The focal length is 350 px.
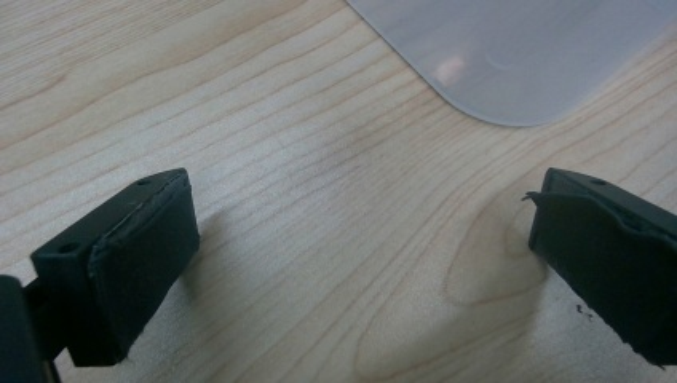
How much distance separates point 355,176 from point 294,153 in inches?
0.79

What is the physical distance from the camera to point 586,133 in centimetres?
11.2

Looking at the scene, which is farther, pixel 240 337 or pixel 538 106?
pixel 538 106

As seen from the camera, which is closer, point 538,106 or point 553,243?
point 553,243

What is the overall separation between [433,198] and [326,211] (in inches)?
1.26

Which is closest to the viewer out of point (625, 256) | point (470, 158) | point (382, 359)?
point (625, 256)

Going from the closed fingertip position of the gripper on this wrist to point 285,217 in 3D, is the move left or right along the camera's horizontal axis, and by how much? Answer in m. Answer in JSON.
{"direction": "left", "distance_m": 0.025}

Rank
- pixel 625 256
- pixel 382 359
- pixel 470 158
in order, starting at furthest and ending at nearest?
pixel 470 158
pixel 382 359
pixel 625 256

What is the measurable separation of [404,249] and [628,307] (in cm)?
4.9

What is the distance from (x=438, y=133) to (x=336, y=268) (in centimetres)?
5.4

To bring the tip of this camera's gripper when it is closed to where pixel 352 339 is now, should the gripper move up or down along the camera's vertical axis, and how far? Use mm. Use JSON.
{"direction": "down", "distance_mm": 36}

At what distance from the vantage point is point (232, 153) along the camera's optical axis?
108 millimetres

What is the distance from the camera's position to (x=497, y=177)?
10.6cm

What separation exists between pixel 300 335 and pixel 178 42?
0.108m

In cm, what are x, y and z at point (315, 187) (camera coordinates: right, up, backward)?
(-0.7, 0.1, -10.4)

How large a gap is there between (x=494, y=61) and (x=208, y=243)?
11.2 centimetres

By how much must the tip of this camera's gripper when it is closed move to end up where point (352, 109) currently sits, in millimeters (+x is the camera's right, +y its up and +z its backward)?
(-5, 29, -2)

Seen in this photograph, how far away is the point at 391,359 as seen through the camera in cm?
8.7

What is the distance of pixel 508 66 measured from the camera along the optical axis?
12.1 cm

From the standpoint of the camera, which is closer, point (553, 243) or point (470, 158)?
point (553, 243)

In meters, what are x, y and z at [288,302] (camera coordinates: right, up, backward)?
(-0.013, -0.029, -0.092)

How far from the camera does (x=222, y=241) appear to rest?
97 mm

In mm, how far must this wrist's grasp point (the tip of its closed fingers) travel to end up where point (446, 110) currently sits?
39

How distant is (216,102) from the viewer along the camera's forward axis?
0.114 m

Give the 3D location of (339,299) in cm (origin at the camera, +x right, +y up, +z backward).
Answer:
(0.0, -2.9, -9.2)

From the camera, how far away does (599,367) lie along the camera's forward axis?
0.284 feet

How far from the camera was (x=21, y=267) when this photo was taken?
0.094 metres
